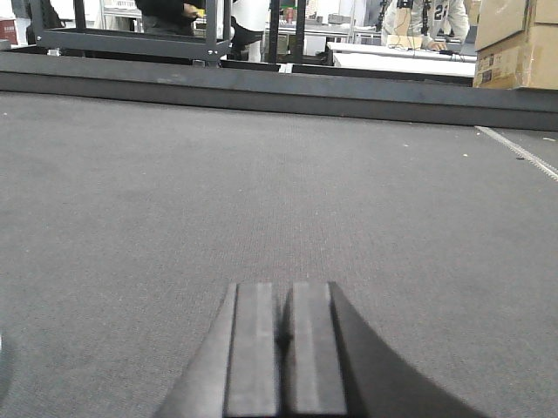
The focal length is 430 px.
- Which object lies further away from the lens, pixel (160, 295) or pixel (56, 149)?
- Pixel (56, 149)
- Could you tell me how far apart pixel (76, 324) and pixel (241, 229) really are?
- 18.8 centimeters
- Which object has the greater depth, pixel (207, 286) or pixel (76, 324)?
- Pixel (207, 286)
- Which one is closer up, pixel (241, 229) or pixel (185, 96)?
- Pixel (241, 229)
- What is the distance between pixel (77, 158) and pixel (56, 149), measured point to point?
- 5.3 centimeters
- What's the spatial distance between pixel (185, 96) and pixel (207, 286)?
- 64.3 centimeters
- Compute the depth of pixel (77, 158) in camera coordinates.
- 61.0 centimeters
